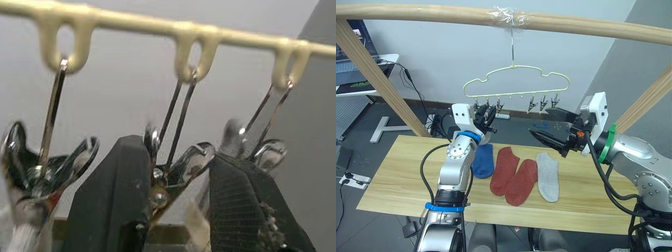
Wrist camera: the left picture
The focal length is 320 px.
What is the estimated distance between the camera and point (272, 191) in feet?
0.259

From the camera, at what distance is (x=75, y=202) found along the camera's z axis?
71mm

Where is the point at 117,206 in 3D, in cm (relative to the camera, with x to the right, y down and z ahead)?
(-1.0, 1.6, 6.4)

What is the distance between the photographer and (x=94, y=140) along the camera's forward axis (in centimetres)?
15.0

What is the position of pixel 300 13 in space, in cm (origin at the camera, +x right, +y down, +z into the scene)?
(29.7, -25.3, 75.1)

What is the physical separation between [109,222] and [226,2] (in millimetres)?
685

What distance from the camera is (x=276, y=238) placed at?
6.5cm

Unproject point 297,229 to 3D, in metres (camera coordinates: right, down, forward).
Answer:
(0.028, 0.023, 0.071)

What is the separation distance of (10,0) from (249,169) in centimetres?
7.4

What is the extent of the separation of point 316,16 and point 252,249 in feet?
2.610

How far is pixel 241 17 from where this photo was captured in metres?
0.707

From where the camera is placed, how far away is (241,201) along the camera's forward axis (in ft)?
0.253

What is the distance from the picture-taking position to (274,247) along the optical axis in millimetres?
64

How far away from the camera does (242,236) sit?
7.3 cm

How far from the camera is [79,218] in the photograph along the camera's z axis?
0.215 feet
